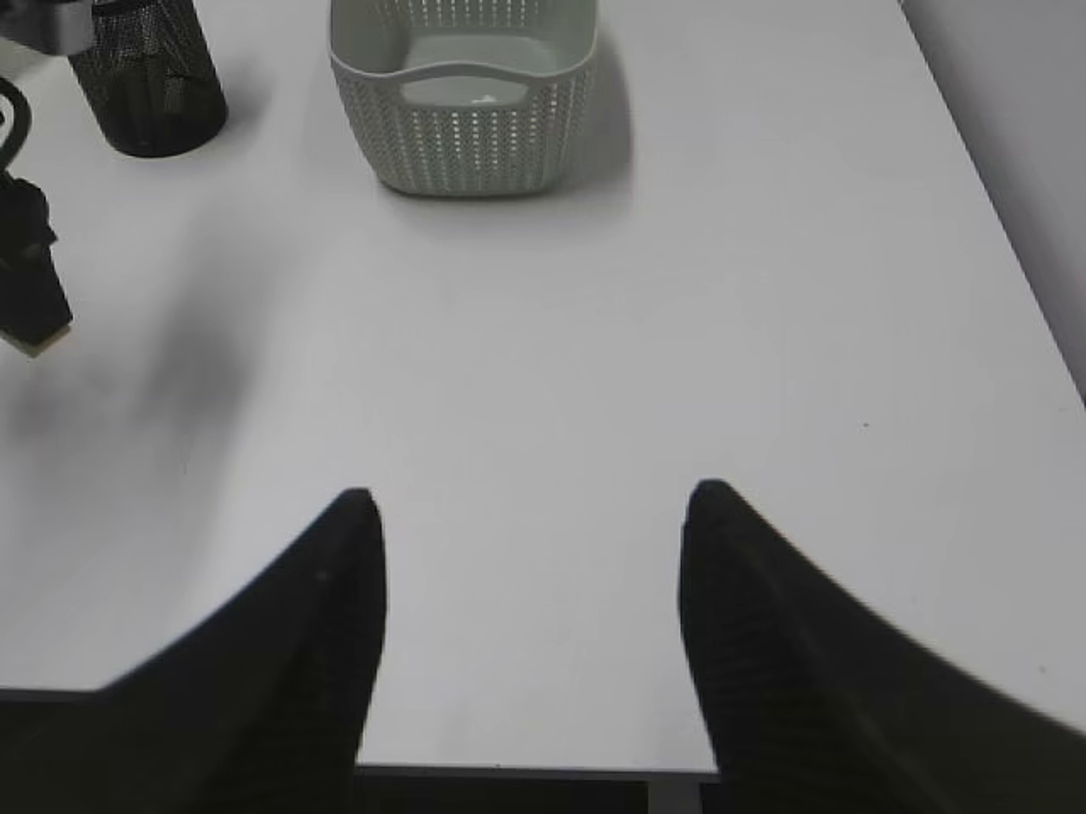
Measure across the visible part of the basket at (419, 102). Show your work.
Actual span ≈ 13.0 cm
Opposite edges: (343, 98), (589, 98)
Apparent span = 589 - 343 = 246 px
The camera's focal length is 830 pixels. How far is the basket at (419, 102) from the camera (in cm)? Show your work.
Distance = focal length · actual span / apparent span = 830 · 13.0 / 246 = 43.9 cm
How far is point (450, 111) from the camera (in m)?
0.429
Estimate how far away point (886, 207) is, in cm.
48.4
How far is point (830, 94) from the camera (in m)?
0.551
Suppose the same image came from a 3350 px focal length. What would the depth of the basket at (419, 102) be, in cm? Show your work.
Distance = focal length · actual span / apparent span = 3350 · 13.0 / 246 = 177.0 cm
